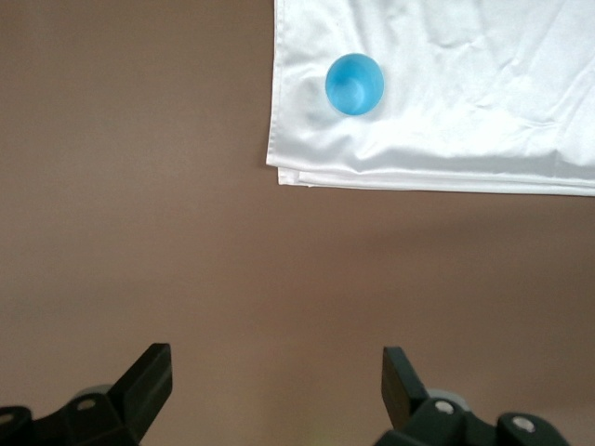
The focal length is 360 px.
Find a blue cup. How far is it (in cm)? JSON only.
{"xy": [354, 78], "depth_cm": 48.6}
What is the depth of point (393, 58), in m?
0.521
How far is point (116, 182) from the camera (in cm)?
55.7
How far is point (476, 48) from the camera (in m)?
0.519
